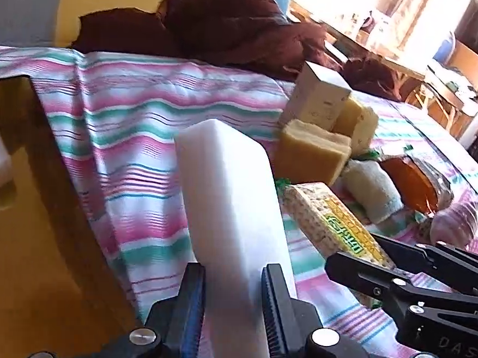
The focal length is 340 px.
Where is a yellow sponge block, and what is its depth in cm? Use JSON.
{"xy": [310, 153], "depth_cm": 32.5}
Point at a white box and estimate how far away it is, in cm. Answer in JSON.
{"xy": [320, 93], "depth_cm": 35.3}
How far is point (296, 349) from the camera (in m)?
0.075
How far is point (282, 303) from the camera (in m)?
0.093
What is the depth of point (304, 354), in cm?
7.5
